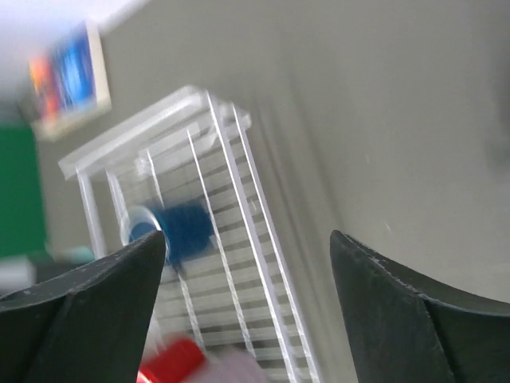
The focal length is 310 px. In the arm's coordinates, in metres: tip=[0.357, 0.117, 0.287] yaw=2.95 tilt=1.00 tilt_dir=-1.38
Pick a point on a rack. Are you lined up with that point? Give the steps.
Rack: pixel (183, 151)
Where the gripper would land if it went straight down: (359, 215)
Offset right in the picture ≈ -0.277 m
Offset up in the picture ≈ 0.099 m
Picture right, in the arm's axes = (cos(yaw), sin(yaw)) = (cos(2.95), sin(2.95)) = (-0.982, 0.190)
Picture up, in the arm's axes = (-sin(yaw), cos(yaw)) = (-0.190, -0.982)
Move = offset right × picture right + offset up × picture up = -0.277 × (-0.982, 0.190) + 0.099 × (-0.190, -0.982) = (0.253, -0.150) m
Target = tip + move = (0.357, 0.117) + (0.253, -0.150) = (0.610, -0.033) m
Length of the move = √(0.253² + (-0.150)²) = 0.294 m
Lined up (within 0.02 m)? 0.294 ≥ 0.02, so no
